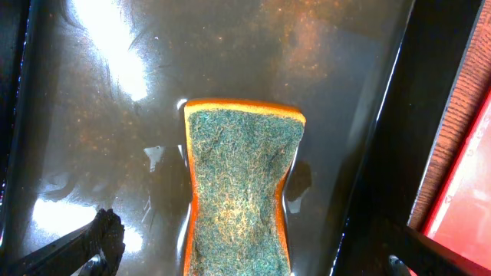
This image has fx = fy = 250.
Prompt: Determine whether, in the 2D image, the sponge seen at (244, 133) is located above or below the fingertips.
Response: In the 2D image, the sponge seen at (244, 133) is above the fingertips.

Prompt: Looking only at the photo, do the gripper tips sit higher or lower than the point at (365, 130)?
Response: In the photo, the gripper tips appear lower than the point at (365, 130).

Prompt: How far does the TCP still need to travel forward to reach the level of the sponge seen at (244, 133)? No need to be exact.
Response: Around 3cm forward.

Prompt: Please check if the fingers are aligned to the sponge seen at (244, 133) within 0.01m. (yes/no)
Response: no

